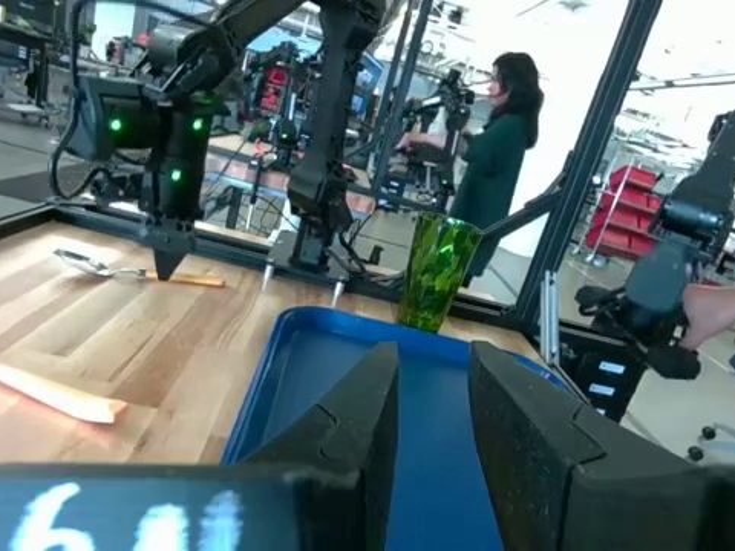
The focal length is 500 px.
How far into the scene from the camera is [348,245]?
0.817m

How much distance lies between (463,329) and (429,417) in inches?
11.43

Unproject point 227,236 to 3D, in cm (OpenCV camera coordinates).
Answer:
(-22.9, -6.4, 82.8)

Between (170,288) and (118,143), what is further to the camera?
(170,288)

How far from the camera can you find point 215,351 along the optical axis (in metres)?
0.505

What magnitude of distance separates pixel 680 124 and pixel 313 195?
492.5 centimetres

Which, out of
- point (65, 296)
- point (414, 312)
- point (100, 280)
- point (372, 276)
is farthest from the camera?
point (372, 276)

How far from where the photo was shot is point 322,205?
717 millimetres

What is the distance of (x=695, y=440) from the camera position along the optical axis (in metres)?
2.662

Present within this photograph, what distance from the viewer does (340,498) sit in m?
0.043

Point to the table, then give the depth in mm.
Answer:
[207, 345], 514 mm

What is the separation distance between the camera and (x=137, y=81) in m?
0.494

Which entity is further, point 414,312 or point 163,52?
point 414,312

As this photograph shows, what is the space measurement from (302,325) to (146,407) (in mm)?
229

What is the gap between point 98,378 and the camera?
1.359ft

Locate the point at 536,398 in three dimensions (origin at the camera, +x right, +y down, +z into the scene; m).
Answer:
(0.026, 0.019, 0.075)

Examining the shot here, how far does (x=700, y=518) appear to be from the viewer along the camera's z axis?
37 millimetres

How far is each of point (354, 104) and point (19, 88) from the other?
5.749 meters
